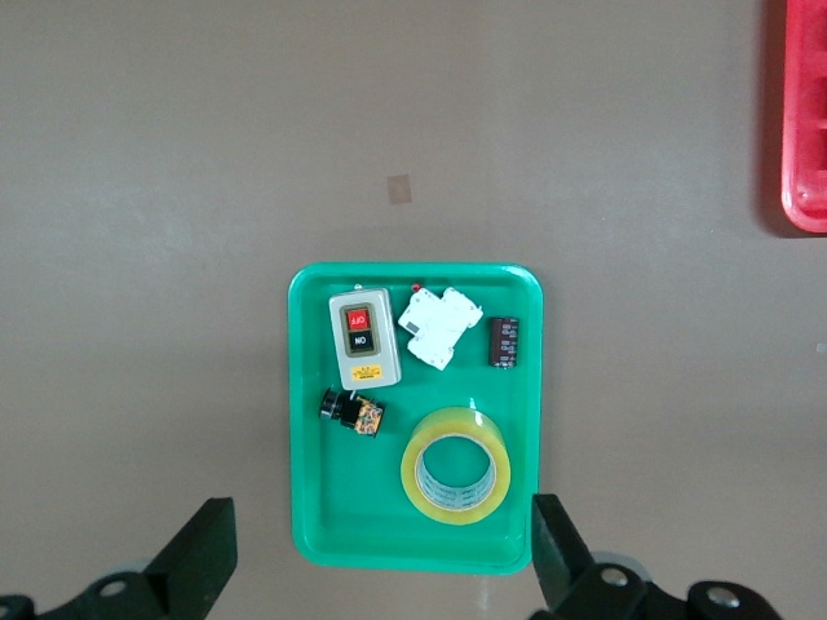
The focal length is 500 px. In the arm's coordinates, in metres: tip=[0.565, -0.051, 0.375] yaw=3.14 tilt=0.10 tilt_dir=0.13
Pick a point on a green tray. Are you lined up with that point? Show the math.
Green tray: at (304, 518)
Going straight down, the gripper lands at: (441, 342)
Offset right in the picture ~ -0.154 m
Offset up in the picture ~ -0.196 m
Picture right, in the arm's axes = (cos(yaw), sin(yaw)) = (cos(3.14), sin(3.14)) = (-1.000, 0.002)
Picture up, in the arm's axes = (-sin(yaw), cos(yaw)) = (-0.002, -1.000)
Move = offset right * picture right + offset up * picture up = -0.154 * (-1.000, 0.002) + (-0.196) * (-0.002, -1.000) = (0.154, 0.196) m
Target = tip + move = (0.565, -0.051) + (0.154, 0.196) = (0.719, 0.145) m
Length of the move = sqrt(0.154**2 + 0.196**2) = 0.249 m
Lined up (within 0.02 m)? 0.249 >= 0.02, so no
